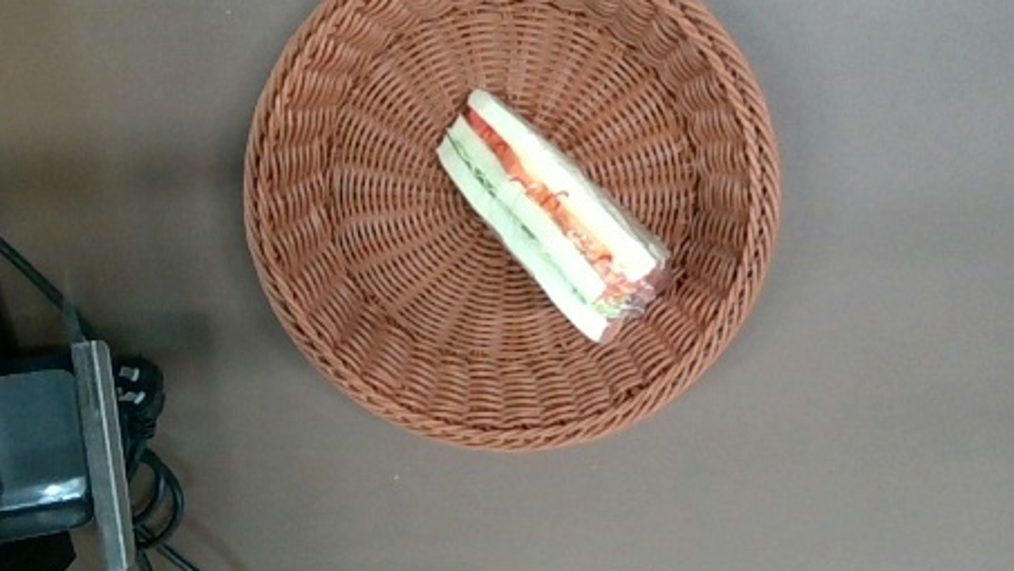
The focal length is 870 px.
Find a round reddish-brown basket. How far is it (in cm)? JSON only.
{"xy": [365, 305], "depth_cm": 53.9}
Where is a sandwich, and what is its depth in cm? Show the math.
Location: (549, 218)
Opposite edges: (510, 252), (583, 173)
Apparent size = sqrt((583 - 510)^2 + (252 - 173)^2) = 108 px
Real size ≈ 5.5 cm
Distance from the camera = focal length * real size / apparent size = 870 * 5.5 / 108 = 44.3 cm
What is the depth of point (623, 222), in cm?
43.3
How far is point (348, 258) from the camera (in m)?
0.54
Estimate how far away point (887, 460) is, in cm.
57.4
